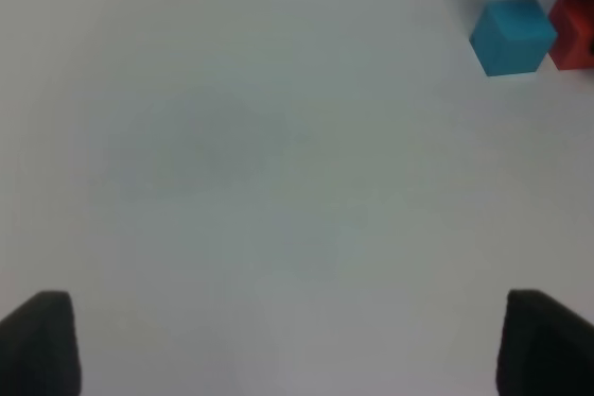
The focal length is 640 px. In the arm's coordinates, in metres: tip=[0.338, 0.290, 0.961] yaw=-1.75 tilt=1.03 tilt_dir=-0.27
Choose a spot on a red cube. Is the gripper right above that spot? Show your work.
Red cube: at (579, 17)
Going straight down, the gripper lands: below the image
Gap right in the image ≈ 0.240 m
Gap up in the image ≈ 0.298 m
Image right, in the arm's axes = (cos(yaw), sin(yaw)) = (cos(-1.75), sin(-1.75)) = (-0.178, -0.984)
Image up, in the arm's axes = (-sin(yaw), cos(yaw)) = (0.984, -0.178)
Move = gap right × image right + gap up × image up = 0.240 × (-0.178, -0.984) + 0.298 × (0.984, -0.178) = (0.251, -0.289) m
Target = tip + move = (0.338, 0.290) + (0.251, -0.289) = (0.589, 0.001) m
Distance to move = √(0.251² + (-0.289)²) = 0.383 m
Lined up (within 0.02 m)? 0.383 ≥ 0.02, so no
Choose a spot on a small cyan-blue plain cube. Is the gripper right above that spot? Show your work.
Small cyan-blue plain cube: at (512, 38)
Going straight down, the gripper lands: below the image
Gap right in the image ≈ 0.186 m
Gap up in the image ≈ 0.273 m
Image right, in the arm's axes = (cos(yaw), sin(yaw)) = (cos(-1.75), sin(-1.75)) = (-0.178, -0.984)
Image up, in the arm's axes = (-sin(yaw), cos(yaw)) = (0.984, -0.178)
Move = gap right × image right + gap up × image up = 0.186 × (-0.178, -0.984) + 0.273 × (0.984, -0.178) = (0.236, -0.232) m
Target = tip + move = (0.338, 0.290) + (0.236, -0.232) = (0.574, 0.058) m
Distance to move = √(0.236² + (-0.232)²) = 0.331 m
Lined up (within 0.02 m)? 0.331 ≥ 0.02, so no
